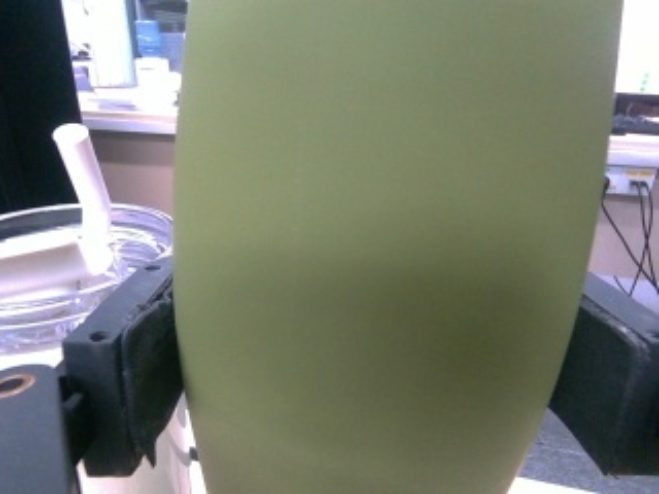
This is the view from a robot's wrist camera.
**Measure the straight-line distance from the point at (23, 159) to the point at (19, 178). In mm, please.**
Best guess: 56 millimetres.

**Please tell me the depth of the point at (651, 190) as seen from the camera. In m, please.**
About 1.299 metres.

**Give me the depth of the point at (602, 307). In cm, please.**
Approximately 7.7 centimetres.

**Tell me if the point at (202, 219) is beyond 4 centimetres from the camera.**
yes

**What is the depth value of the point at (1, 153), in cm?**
I'd say 117.4 centimetres.

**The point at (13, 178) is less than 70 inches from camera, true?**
yes

